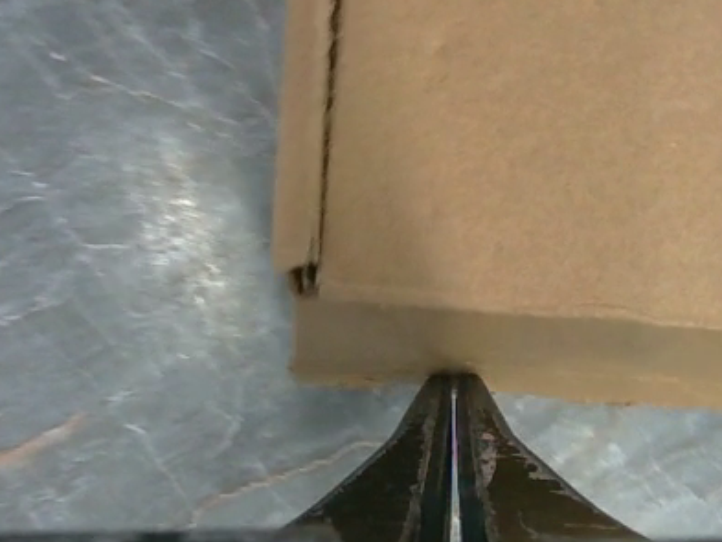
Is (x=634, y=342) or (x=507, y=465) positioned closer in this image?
(x=507, y=465)

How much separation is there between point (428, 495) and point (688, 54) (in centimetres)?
10.8

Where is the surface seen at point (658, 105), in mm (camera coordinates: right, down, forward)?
(62, -34, 143)

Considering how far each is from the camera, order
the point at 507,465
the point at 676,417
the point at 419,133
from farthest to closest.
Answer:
the point at 676,417, the point at 419,133, the point at 507,465

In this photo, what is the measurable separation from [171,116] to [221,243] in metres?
0.03

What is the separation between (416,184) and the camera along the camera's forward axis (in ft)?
0.46

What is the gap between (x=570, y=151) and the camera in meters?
0.14

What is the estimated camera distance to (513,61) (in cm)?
13.9

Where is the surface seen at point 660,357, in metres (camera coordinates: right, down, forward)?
(0.068, 0.020, 0.155)

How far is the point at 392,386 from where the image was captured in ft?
0.53

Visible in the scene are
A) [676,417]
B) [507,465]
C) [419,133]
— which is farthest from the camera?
[676,417]

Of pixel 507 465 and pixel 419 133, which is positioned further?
pixel 419 133

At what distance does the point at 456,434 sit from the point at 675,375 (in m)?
0.07

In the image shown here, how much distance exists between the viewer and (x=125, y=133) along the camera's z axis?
0.485ft

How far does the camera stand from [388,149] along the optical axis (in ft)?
0.46

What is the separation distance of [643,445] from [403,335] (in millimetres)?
70

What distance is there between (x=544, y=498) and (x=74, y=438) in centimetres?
11.4

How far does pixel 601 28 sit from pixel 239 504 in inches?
5.07

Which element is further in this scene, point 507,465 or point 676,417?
point 676,417

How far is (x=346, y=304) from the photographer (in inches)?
5.77

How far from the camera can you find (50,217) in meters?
0.15

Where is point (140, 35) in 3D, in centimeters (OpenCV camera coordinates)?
(-4.1, -4.5, 14.4)

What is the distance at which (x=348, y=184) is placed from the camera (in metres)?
0.14
